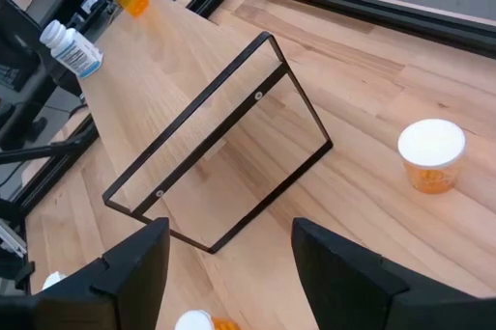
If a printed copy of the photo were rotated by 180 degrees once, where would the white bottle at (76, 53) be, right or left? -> right
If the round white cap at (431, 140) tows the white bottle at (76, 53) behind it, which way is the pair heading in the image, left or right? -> right
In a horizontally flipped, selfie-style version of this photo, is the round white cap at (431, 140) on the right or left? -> left
